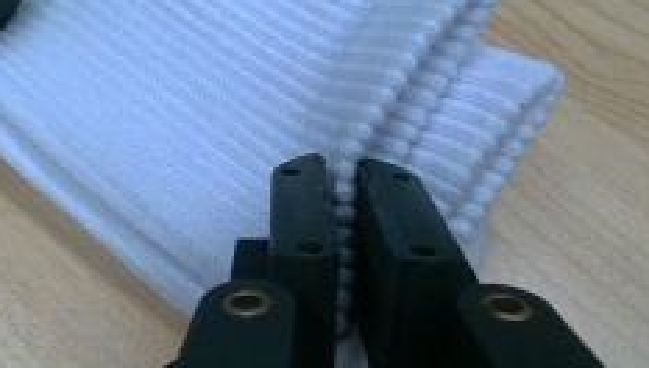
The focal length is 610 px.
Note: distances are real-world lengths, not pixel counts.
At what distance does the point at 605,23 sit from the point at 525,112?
6.1cm

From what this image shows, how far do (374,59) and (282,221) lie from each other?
4.7 cm

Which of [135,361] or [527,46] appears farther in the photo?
[527,46]

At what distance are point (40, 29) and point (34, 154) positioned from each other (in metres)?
0.034

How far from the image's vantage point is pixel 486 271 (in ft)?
0.406

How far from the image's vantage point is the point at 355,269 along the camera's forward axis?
94 mm

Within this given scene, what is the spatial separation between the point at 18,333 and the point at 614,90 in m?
0.142

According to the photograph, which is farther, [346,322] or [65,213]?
[65,213]

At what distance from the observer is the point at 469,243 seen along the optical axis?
11.4 centimetres

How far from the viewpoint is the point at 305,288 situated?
73 mm

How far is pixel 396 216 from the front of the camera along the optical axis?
0.083 metres

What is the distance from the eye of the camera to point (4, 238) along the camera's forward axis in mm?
122

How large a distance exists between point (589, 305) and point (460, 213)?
0.129 feet

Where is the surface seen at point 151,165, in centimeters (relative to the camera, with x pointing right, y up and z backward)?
(-3.2, 0.3, -10.9)

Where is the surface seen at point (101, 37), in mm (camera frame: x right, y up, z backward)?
(-48, 32, -129)

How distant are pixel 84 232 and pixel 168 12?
51 mm

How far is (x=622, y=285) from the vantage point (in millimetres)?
126

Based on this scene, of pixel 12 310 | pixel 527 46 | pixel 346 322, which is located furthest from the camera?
pixel 527 46

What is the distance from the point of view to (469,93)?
0.382 ft

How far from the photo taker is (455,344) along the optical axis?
0.232 feet

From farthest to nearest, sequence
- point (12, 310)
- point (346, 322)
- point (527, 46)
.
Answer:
point (527, 46), point (12, 310), point (346, 322)

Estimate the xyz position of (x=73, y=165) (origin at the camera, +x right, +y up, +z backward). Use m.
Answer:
(-0.047, 0.003, -0.110)

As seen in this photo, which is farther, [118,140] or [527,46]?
[527,46]
